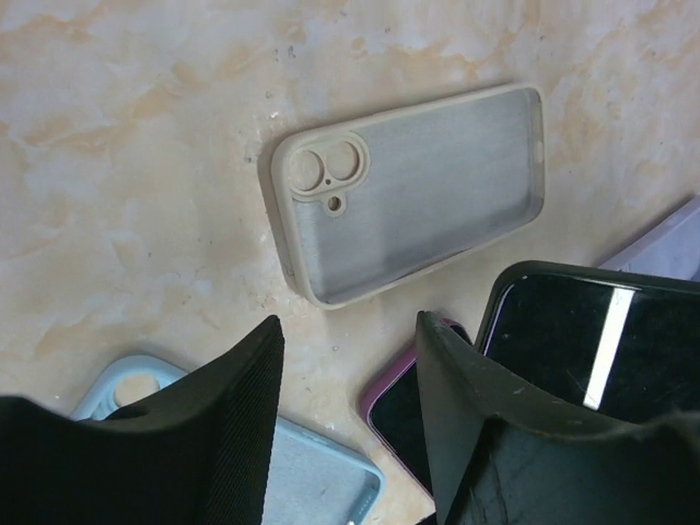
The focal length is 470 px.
Which is closer to where the photo was taken from, the surface at column 377, row 493 or the surface at column 80, row 316?

That's the surface at column 80, row 316.

Tell me the distance from the viewpoint to the surface at column 404, row 125.

21.6 cm.

Tell me the distance from the viewpoint to the surface at column 417, row 270.

It's roughly 23.9 cm from the lens.

Determine the distance from the surface at column 417, row 270 to the surface at column 361, row 368.

approx 5.6 cm

I want to know how far the surface at column 282, row 258 is from the camera.

The depth is 20.0 cm.

quick check: the surface at column 361, row 368 or the surface at column 164, row 49 closer to cam?

Should be the surface at column 164, row 49.

